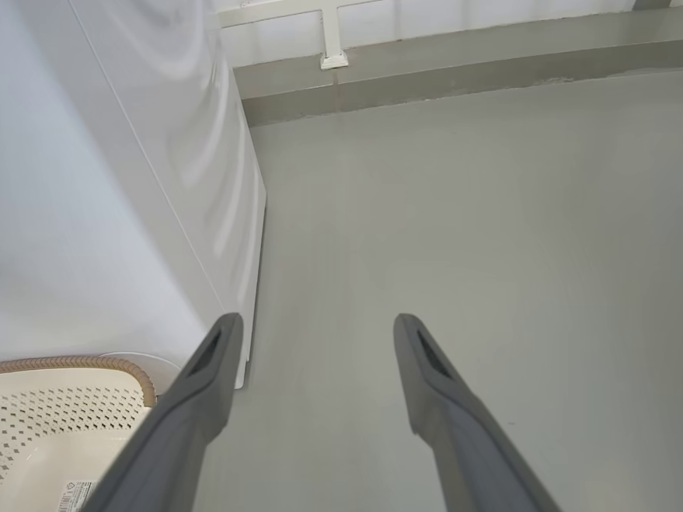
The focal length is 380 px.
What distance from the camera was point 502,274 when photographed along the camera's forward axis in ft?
1.980

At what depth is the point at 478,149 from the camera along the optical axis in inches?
33.89

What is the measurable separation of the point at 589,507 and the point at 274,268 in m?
0.517

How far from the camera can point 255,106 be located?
1.038 metres

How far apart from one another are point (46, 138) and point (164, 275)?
12.9 centimetres

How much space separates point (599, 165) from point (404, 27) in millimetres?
734

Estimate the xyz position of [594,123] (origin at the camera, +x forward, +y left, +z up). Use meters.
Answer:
(0.893, -0.541, 0.284)

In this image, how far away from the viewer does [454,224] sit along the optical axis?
695 millimetres

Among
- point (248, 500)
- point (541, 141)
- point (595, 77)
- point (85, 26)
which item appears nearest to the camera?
point (85, 26)

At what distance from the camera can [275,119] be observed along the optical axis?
106.1 cm

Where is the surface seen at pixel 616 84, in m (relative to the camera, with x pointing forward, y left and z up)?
(1.008, -0.662, 0.414)

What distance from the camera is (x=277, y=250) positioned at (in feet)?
2.257

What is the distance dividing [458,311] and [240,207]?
35.4 cm

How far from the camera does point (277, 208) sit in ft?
2.557

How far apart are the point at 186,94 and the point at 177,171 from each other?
108mm

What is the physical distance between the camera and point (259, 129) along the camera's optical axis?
103.7cm

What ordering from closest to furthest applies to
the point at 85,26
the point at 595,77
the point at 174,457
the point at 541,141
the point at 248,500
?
the point at 174,457 → the point at 85,26 → the point at 248,500 → the point at 541,141 → the point at 595,77

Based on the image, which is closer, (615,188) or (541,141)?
(615,188)

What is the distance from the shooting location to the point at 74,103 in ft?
0.709

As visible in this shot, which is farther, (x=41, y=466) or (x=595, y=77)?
(x=595, y=77)

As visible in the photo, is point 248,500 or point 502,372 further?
point 502,372

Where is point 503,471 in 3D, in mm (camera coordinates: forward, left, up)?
(65, -28, -37)

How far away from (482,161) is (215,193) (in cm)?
58.1
